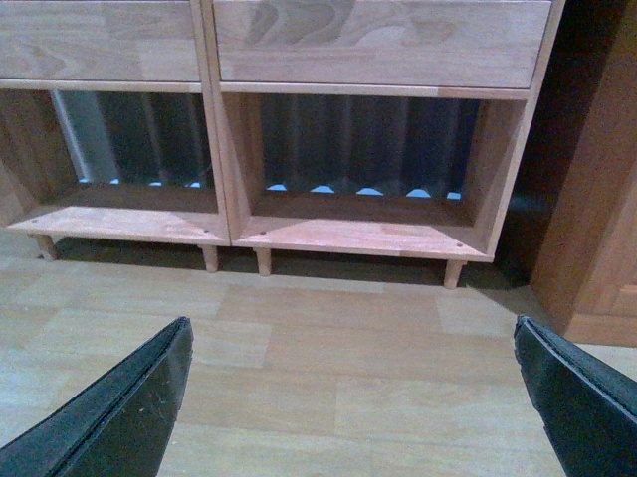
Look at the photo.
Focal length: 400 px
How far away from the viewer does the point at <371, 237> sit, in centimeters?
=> Approximately 97.3cm.
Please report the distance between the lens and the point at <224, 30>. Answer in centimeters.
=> Looks like 68.9cm.
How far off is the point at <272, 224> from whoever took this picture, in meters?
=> 1.016m from the camera.
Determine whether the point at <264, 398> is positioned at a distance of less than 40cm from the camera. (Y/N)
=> N
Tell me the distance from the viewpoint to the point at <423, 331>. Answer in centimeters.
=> I'd estimate 83.2cm.
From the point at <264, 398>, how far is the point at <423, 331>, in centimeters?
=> Roughly 35.6cm.
